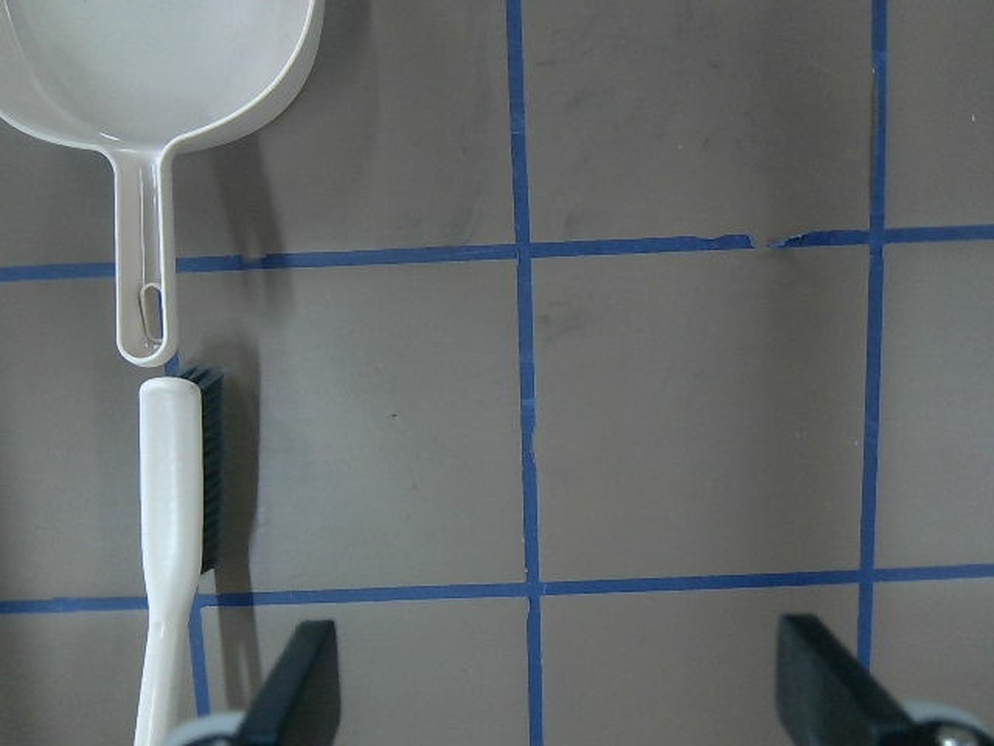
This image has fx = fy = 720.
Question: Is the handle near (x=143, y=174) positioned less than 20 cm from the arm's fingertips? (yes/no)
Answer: No

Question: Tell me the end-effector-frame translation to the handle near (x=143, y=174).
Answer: 22.1 cm left, 14.9 cm up, 27.4 cm forward

